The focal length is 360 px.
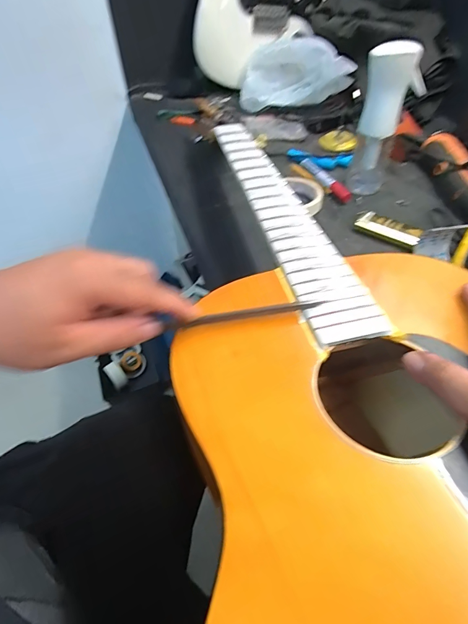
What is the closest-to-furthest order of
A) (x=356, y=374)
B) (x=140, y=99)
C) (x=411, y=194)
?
(x=356, y=374)
(x=411, y=194)
(x=140, y=99)

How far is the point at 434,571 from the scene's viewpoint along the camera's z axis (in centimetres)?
17.5

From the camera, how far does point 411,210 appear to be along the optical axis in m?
0.55

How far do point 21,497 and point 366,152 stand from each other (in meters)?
0.68

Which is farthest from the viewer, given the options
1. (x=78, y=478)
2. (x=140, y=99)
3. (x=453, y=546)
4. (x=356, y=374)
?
(x=140, y=99)

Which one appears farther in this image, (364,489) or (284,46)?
(284,46)

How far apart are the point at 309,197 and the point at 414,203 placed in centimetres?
16.4

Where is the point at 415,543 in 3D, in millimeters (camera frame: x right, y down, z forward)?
(92, 118, 184)

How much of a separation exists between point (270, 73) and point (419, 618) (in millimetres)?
907

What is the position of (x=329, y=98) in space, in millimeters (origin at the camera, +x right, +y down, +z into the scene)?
(207, -462, 780)

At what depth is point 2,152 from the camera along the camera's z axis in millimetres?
1298

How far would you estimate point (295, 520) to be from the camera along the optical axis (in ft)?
0.65

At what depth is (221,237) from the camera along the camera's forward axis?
23.57 inches

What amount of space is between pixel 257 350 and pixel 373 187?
0.45m

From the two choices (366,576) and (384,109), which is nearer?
(366,576)

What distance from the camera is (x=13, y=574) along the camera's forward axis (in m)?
0.30

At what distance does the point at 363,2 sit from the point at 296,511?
935 millimetres

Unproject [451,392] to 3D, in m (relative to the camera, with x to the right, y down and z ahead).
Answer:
(0.140, 0.052, 0.233)

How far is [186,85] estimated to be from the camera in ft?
2.89

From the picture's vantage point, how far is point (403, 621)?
0.543 ft

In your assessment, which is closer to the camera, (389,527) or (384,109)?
(389,527)

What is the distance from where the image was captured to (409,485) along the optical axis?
20.1 cm

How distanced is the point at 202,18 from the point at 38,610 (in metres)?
0.99
